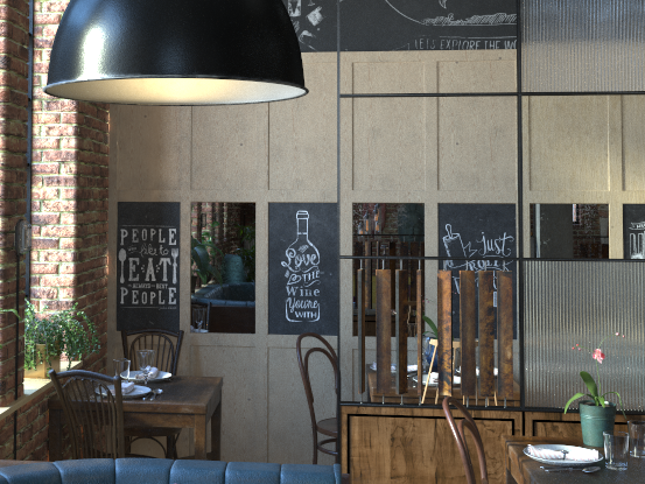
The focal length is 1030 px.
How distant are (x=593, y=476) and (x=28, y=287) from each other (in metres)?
2.91

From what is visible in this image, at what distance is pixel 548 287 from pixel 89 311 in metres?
2.51

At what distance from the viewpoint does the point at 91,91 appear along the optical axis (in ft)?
7.09

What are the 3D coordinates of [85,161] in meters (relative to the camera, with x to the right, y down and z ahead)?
(-1.27, -0.43, 5.41)

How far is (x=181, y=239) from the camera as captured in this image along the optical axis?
6.03 m

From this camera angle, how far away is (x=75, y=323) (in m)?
4.80

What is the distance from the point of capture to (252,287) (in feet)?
19.8

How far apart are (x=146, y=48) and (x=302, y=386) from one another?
4468 mm

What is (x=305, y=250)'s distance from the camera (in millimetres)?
6038

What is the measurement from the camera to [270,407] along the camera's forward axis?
239 inches

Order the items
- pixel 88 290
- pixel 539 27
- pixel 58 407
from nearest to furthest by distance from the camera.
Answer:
pixel 539 27 → pixel 58 407 → pixel 88 290

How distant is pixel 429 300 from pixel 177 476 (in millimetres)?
2987

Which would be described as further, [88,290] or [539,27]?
[88,290]

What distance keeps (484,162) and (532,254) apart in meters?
0.58

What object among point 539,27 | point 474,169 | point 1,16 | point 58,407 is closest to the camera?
point 1,16

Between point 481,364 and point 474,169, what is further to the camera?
point 474,169

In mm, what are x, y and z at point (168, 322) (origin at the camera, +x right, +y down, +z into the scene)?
(-905, 476, 6059)

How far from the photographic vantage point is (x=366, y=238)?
238 inches

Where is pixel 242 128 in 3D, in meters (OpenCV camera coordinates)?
(-0.47, -0.66, 6.01)

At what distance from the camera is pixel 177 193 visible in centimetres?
602

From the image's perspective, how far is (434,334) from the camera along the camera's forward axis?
19.6 ft

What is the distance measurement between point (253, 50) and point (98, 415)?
9.76ft

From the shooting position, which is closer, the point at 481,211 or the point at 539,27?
the point at 539,27
